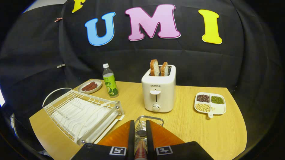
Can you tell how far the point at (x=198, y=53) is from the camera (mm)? Roughly 537mm
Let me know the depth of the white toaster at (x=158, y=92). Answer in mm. Roughly 318mm
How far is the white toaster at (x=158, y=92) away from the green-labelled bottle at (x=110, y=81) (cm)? Roughly 27.4cm
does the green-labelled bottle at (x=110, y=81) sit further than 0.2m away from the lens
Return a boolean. True
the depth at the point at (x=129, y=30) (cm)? Roughly 58.1cm
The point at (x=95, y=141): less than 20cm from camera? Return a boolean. False
